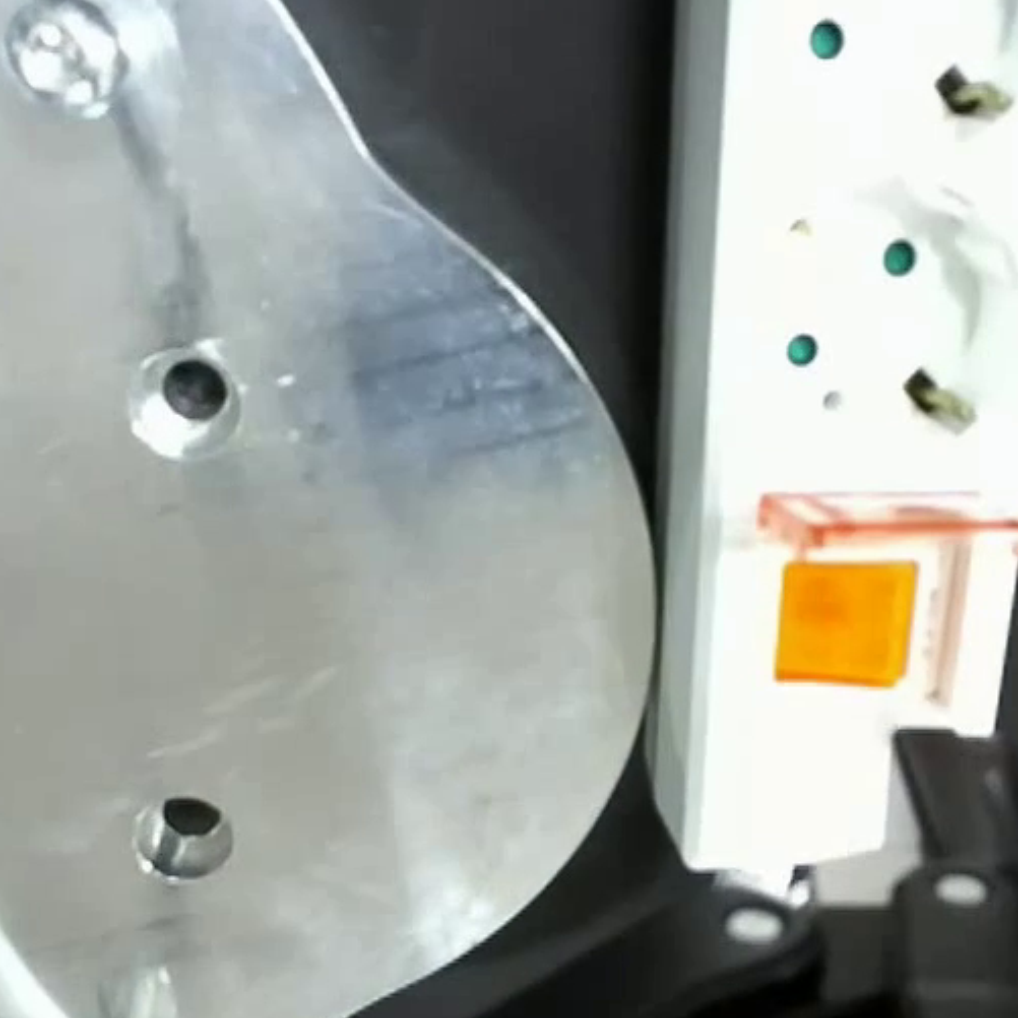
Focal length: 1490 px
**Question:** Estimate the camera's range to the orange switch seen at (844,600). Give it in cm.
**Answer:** approx. 22.2 cm

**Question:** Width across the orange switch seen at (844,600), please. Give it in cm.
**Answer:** approx. 2.0 cm

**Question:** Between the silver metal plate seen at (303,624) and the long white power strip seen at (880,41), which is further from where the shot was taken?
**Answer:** the silver metal plate

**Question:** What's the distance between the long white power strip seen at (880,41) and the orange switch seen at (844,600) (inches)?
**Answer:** approx. 3.0 in

